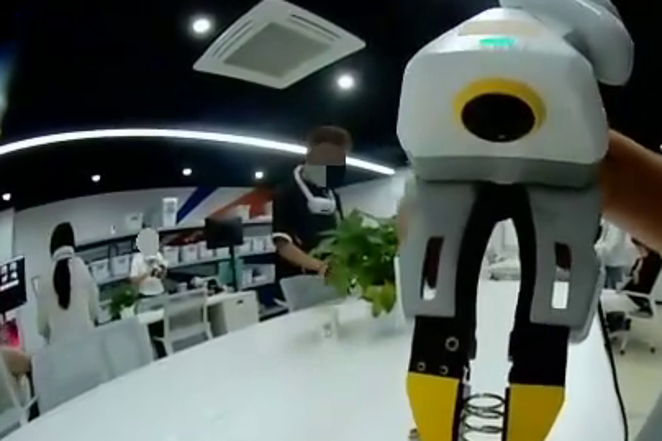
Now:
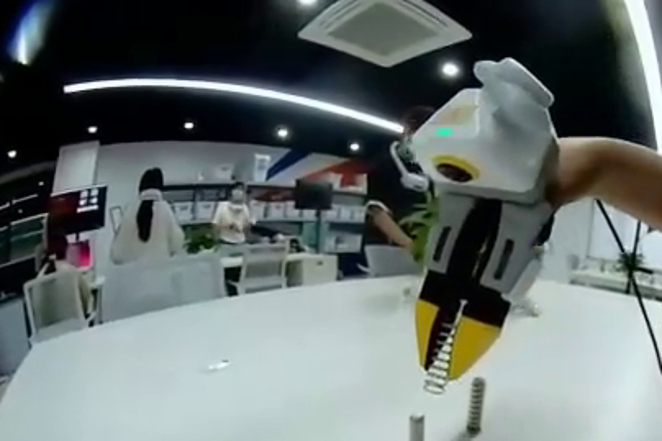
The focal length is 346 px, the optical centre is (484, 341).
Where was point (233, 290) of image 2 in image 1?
[161, 350]
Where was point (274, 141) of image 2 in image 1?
[180, 182]
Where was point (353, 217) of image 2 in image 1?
[265, 247]
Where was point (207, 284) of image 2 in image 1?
[135, 348]
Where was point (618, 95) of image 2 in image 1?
hidden
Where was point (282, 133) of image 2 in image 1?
[187, 172]
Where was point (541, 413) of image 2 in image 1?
out of view
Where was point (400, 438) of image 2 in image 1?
out of view
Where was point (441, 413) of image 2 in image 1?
out of view
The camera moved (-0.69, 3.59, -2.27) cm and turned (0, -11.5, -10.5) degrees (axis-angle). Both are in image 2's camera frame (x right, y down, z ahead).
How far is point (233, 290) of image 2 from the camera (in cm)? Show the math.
In image 1: (161, 350)
Lens distortion: too large to triangulate
Depth ~ 234.5 cm
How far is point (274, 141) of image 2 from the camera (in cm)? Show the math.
In image 1: (180, 182)
Lens distortion: too large to triangulate
Depth ~ 361.8 cm
